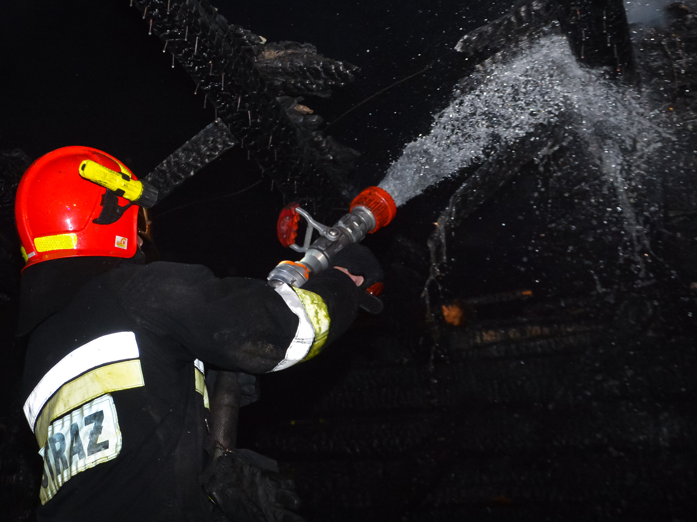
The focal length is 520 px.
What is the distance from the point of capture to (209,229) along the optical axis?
3107mm

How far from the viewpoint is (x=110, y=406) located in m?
1.44

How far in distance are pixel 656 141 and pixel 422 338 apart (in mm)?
1648

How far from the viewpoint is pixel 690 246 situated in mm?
2527

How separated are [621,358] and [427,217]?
1.28 metres

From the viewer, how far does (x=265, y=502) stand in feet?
5.27

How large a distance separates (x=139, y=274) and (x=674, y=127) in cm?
228

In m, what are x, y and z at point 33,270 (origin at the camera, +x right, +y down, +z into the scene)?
(-1.03, 0.03, 1.71)

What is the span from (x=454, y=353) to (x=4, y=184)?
255 centimetres

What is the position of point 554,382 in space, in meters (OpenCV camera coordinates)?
(1.15, 0.68, 2.90)

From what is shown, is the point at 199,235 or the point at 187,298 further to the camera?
the point at 199,235

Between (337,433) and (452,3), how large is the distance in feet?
8.51

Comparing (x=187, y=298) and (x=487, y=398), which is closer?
(x=187, y=298)

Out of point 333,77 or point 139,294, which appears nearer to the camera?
point 139,294

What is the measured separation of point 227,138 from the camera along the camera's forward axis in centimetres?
244

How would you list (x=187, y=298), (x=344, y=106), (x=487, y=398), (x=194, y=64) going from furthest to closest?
(x=487, y=398)
(x=344, y=106)
(x=194, y=64)
(x=187, y=298)

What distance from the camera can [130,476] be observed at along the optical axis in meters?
1.43

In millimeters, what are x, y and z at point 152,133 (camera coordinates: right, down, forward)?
(-921, -598, 2453)

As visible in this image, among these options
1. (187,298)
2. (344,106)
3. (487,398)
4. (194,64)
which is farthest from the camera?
(487,398)

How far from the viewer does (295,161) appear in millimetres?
2444

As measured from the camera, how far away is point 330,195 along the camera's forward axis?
8.81ft

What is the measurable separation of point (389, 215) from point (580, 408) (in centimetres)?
161

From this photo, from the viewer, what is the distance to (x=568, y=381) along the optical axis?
113 inches
